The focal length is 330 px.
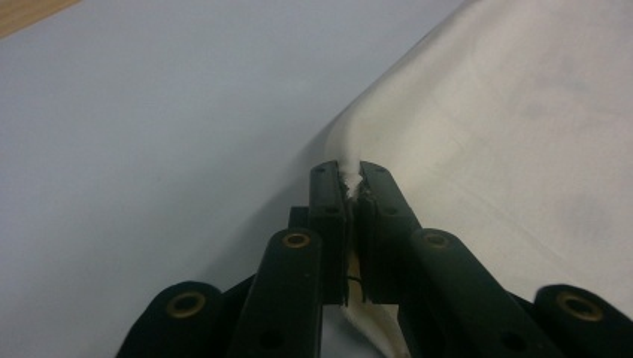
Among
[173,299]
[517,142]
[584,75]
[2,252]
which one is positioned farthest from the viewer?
[584,75]

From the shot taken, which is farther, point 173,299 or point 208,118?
point 208,118

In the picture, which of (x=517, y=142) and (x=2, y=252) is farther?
(x=517, y=142)

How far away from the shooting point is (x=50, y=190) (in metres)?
0.121

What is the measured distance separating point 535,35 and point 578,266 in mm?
124

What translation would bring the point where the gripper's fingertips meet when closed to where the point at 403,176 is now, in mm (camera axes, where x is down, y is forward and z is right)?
(-8, 1, 21)

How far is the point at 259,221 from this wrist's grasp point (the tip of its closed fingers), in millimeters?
32

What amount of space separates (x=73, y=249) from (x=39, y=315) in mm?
21

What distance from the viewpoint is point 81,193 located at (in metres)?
0.121

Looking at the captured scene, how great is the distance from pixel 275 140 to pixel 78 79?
0.096 m

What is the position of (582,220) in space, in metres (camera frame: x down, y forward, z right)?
(0.016, 0.124, 0.103)

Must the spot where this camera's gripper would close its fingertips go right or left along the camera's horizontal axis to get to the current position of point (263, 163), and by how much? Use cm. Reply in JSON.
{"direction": "left", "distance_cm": 3.1}

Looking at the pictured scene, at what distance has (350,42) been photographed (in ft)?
0.533

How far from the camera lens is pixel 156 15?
0.544 feet

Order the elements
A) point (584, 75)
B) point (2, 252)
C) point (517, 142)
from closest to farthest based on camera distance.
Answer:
point (2, 252)
point (517, 142)
point (584, 75)

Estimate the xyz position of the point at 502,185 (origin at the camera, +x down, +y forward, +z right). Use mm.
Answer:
(2, 129, 74)

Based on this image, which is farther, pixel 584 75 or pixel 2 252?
pixel 584 75

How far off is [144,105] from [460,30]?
161 mm

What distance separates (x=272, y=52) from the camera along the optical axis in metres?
0.157

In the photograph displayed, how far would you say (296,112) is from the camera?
0.141m

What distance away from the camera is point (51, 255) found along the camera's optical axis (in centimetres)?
11.0

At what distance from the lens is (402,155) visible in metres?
0.119

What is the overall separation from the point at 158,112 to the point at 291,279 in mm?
111

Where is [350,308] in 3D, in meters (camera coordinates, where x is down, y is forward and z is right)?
(0.035, 0.088, 0.009)

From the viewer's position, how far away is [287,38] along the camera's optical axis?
0.162 m

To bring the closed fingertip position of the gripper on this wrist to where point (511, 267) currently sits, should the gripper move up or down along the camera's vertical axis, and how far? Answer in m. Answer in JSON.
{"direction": "down", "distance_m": 0.024}

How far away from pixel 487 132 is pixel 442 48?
52 millimetres
